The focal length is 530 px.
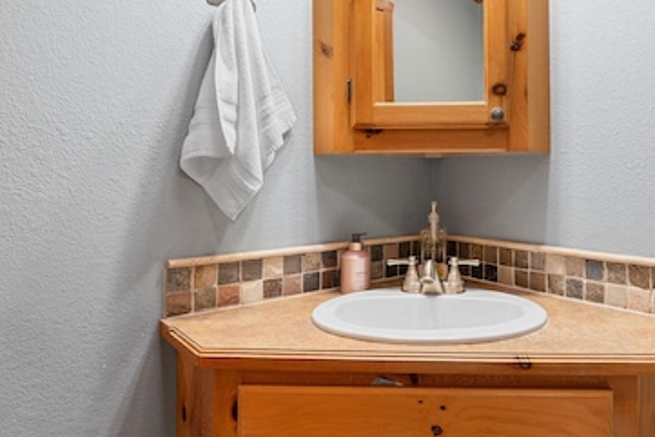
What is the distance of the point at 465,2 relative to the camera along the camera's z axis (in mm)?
1131

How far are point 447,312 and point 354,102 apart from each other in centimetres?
52

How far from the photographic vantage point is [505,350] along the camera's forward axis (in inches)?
33.2

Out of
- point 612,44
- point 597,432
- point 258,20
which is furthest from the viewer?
point 258,20

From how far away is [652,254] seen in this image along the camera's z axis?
0.99m

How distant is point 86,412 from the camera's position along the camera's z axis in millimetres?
1111

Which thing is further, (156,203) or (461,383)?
(156,203)

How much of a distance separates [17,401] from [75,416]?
0.33 feet

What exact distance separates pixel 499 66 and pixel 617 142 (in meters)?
0.30

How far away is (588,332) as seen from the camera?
36.0 inches

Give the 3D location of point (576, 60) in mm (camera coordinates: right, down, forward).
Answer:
(552, -350, 1087)

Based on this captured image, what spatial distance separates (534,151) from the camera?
1132 millimetres

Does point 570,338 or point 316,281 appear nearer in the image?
point 570,338

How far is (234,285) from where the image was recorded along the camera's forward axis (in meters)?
1.23

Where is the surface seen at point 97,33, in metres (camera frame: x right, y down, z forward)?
(-0.43, -0.36, 1.07)

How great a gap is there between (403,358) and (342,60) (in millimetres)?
686

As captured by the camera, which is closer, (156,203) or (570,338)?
(570,338)

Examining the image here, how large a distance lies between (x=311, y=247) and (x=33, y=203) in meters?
0.56

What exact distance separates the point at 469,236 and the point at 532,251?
207mm

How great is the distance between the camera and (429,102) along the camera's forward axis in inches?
45.7

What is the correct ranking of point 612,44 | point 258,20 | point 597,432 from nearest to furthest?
point 597,432 < point 612,44 < point 258,20

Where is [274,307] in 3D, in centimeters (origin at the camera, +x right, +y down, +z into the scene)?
(-10, 19, 122)

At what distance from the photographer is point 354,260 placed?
1.29 metres
